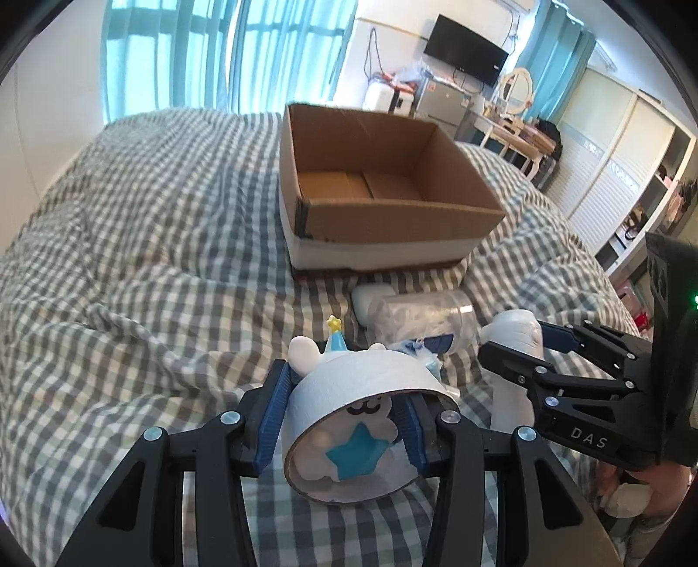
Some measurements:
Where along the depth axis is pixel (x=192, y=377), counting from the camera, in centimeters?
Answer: 15.1 cm.
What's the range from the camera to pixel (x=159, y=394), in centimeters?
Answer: 15.0 cm.
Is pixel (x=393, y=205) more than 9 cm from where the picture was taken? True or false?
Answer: True.
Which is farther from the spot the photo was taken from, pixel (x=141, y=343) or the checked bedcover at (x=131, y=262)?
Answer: The checked bedcover at (x=131, y=262).
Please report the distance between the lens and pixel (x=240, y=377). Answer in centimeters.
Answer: 17.6 cm.
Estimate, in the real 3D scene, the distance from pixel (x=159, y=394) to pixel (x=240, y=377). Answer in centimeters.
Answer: 6.3 cm.
